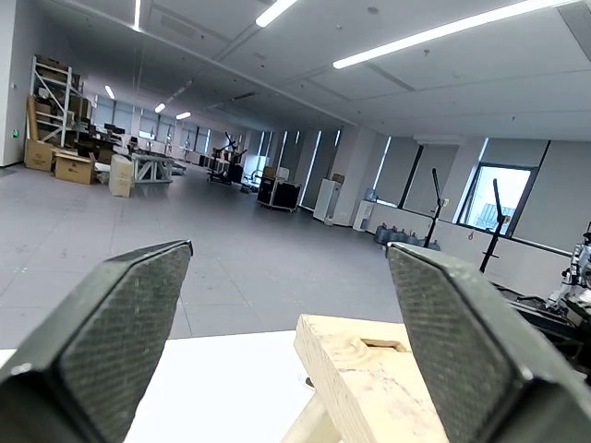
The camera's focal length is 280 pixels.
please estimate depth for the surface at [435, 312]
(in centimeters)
7.4
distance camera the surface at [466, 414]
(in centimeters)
7.2
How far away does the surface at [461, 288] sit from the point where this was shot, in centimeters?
6.9
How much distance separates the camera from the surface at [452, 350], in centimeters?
7.3
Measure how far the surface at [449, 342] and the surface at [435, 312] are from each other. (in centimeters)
0.8
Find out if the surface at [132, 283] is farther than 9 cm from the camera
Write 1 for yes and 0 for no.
0
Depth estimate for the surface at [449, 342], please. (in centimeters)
7.3
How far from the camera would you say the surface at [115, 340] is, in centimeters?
6.0
